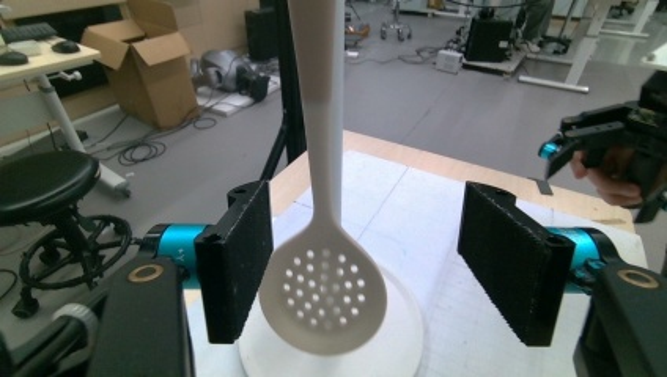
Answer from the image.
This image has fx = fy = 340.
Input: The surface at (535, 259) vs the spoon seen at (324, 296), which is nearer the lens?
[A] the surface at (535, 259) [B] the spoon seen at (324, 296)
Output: A
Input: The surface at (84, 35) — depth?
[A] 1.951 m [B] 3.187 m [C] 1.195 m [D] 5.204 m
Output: A
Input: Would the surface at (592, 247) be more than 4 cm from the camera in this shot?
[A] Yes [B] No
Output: A
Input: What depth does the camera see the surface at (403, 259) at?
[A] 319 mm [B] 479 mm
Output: B
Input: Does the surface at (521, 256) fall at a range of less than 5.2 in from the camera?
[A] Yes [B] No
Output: A
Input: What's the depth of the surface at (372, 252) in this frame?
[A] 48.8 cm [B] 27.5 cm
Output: A
